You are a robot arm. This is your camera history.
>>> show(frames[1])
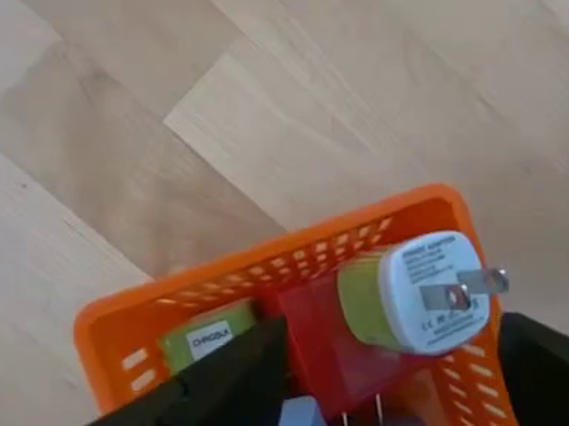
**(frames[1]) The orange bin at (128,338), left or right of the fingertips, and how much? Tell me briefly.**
About 0.077 m left.

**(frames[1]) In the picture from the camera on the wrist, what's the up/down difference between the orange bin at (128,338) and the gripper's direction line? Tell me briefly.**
Roughly 0.017 m down.

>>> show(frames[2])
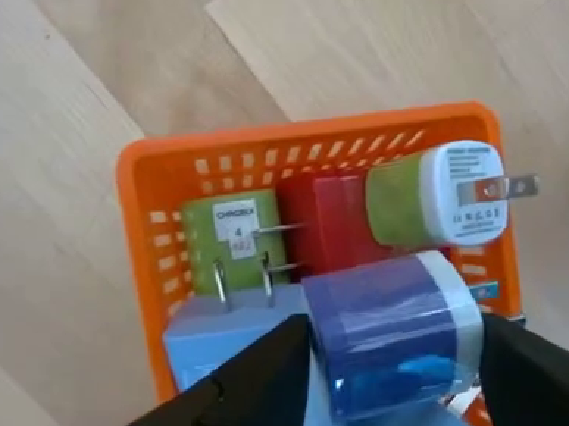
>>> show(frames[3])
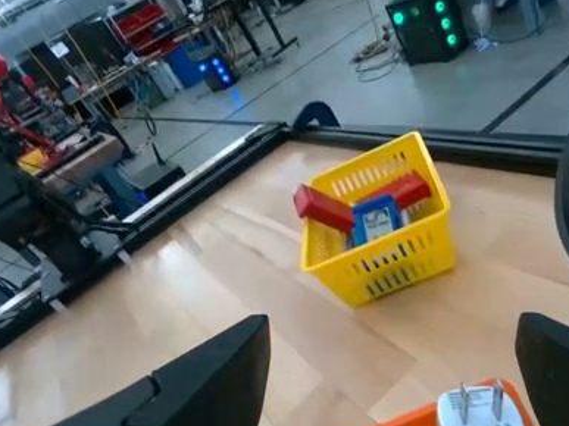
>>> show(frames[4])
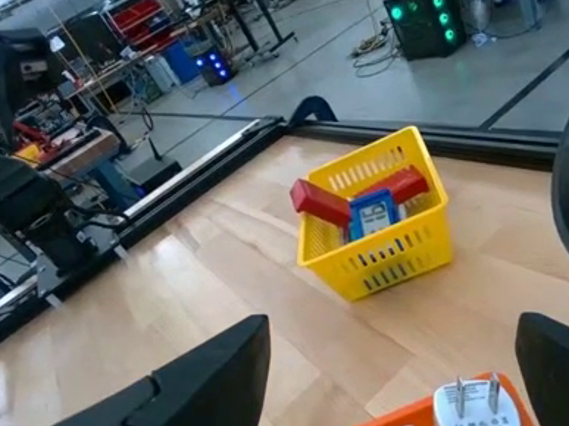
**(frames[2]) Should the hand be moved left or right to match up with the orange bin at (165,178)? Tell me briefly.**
Pretty sure it's left.

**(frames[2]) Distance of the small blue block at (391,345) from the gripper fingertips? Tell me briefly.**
0.013 m, roughly.

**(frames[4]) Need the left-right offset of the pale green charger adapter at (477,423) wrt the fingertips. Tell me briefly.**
Approximately 0.034 m right.

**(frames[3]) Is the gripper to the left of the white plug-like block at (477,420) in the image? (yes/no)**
yes

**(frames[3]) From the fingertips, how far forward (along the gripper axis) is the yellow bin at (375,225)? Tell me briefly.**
I'd say 0.261 m.

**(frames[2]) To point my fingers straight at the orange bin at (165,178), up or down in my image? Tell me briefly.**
Up, in its own frame.

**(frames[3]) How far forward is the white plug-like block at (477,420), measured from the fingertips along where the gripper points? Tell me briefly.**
Around 0.047 m forward.

